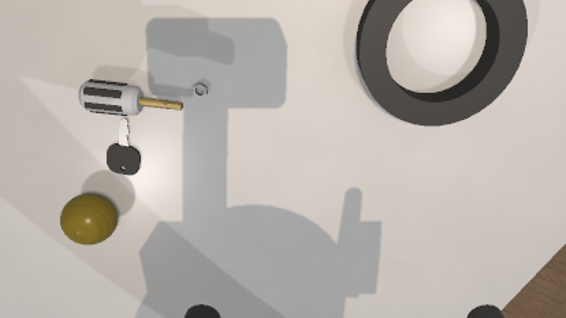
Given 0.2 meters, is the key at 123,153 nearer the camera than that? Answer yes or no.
No.
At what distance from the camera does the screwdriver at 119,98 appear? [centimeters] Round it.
31 centimeters.
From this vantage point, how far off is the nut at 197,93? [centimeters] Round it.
33 centimeters.
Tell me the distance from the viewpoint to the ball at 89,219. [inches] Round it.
13 inches.
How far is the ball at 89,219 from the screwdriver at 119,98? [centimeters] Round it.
10 centimeters.
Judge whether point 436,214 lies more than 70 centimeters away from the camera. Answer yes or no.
No.
